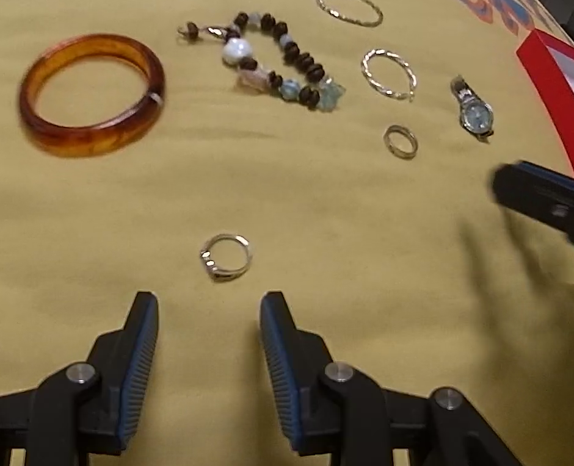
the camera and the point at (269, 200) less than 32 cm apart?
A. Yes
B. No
A
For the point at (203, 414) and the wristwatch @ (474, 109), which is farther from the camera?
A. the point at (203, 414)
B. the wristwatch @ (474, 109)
B
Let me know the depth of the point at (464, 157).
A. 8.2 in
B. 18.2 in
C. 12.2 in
A
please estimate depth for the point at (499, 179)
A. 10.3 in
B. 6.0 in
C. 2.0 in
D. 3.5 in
B
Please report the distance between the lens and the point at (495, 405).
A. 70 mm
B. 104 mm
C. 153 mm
C
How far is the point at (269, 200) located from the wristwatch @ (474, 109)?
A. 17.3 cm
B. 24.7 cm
A
